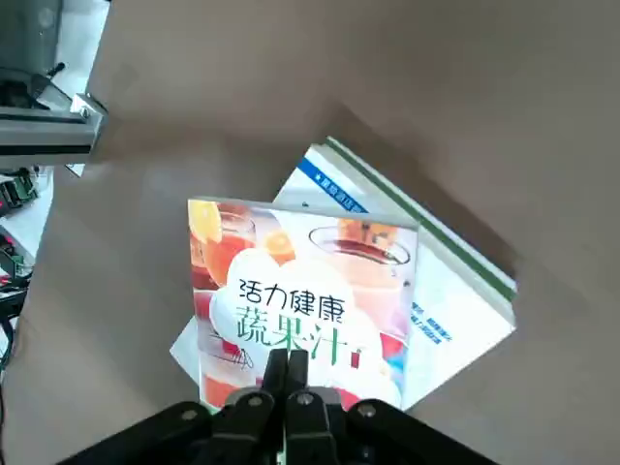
How far does the white book at [456, 301] lie from the point of view of this shot? -> Around 224 mm
From the camera, how far is pixel [72, 429]? -> Around 514 mm
Which sits further from the lens, pixel [340, 320] or pixel [37, 421]? -> Pixel [37, 421]
Now determine: pixel [558, 323] or pixel [8, 209], which is farther from the camera? -> Pixel [8, 209]
Estimate the camera's range to pixel [432, 162]. -> Around 263 mm
How far apart, point to point, are pixel [8, 209] and the white book at [456, 301]? -> Around 523 mm
distance camera pixel [369, 370] -> Around 241 mm
